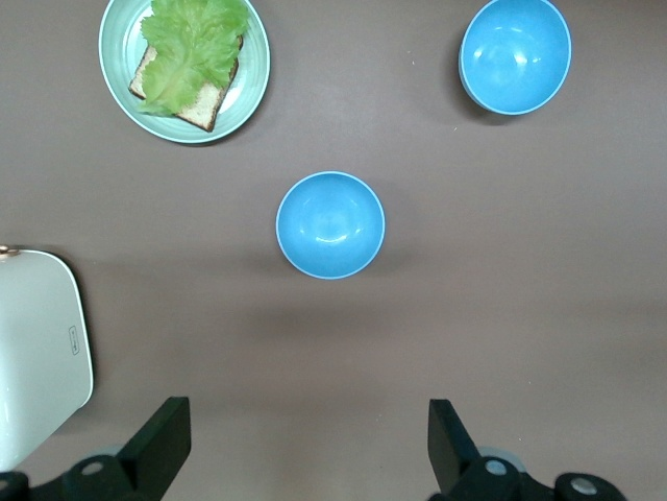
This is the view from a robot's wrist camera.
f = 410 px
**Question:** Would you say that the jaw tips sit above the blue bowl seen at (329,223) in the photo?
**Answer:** no

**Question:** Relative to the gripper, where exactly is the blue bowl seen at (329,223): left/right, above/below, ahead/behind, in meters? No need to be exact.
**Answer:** right by 0.00, up by 0.07 and forward by 0.39

